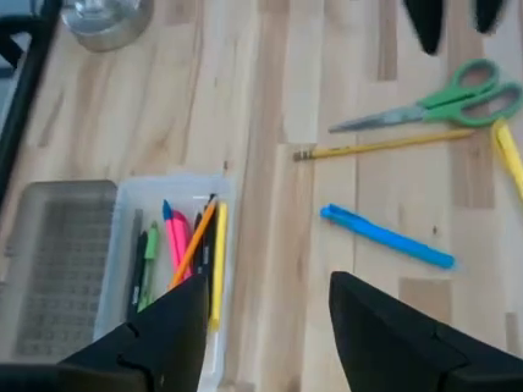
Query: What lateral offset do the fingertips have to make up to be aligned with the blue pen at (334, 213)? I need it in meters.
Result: 0.092 m to the right
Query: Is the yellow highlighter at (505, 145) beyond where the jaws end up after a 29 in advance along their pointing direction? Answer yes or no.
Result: no
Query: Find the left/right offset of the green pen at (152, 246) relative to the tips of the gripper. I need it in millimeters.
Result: 103 mm to the left
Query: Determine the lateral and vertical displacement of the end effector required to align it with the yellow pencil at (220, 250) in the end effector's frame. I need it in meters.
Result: 0.026 m to the left, then 0.114 m down
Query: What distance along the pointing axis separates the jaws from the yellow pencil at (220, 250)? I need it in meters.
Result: roughly 0.286 m
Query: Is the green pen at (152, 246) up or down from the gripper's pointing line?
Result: down
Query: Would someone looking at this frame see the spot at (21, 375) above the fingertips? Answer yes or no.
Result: no
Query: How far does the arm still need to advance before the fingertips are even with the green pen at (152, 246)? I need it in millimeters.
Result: roughly 306 mm
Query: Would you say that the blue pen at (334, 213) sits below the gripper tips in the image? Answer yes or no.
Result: no
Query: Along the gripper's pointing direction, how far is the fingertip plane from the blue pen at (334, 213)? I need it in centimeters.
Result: roughly 29.7 cm
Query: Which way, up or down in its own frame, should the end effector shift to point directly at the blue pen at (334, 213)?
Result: down
